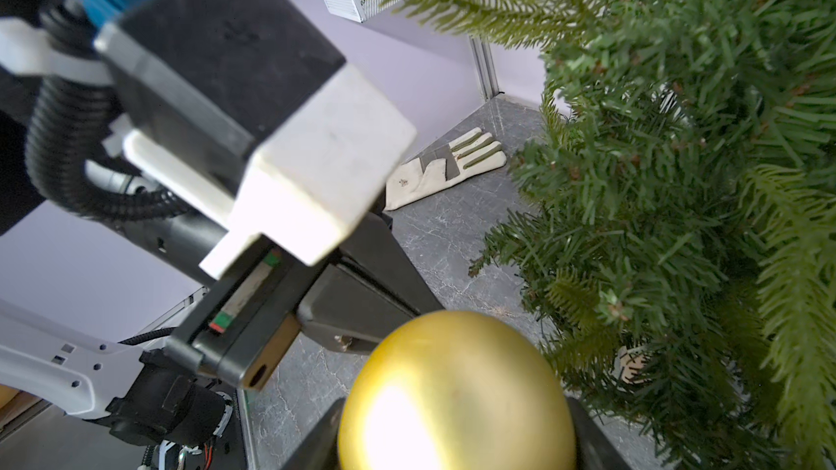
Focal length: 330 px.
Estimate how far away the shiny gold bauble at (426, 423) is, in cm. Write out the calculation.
Actual size: about 5.0 cm
Opposite edges: (341, 423), (571, 423)
Apparent size = 571 - 341 = 230 px
Depth = focal length * actual size / apparent size = 330 * 5.0 / 230 = 7.2 cm
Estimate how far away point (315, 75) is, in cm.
6.2
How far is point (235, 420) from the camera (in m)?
0.459
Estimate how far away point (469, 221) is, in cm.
56.5
